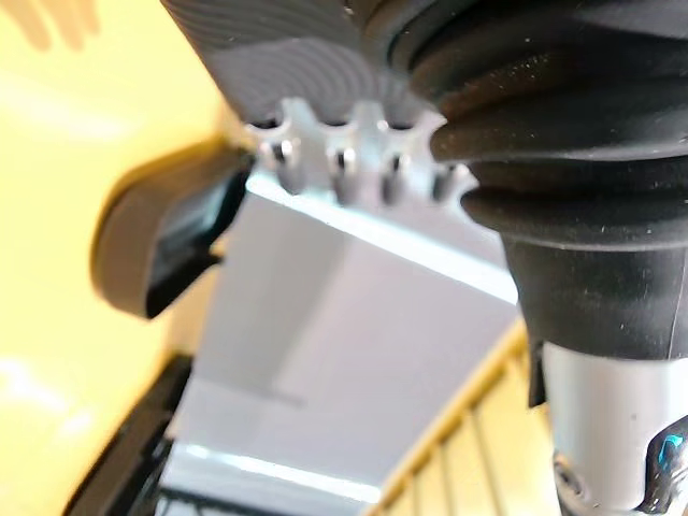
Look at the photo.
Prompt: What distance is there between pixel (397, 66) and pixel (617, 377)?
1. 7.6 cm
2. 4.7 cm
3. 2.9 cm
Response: 1

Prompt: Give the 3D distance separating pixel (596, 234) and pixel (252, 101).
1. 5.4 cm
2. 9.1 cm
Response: 2

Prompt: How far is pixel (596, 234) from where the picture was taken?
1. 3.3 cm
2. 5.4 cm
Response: 2

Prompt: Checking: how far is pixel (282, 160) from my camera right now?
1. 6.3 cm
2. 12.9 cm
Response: 2

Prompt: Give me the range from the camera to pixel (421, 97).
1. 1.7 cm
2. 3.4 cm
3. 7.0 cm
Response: 3

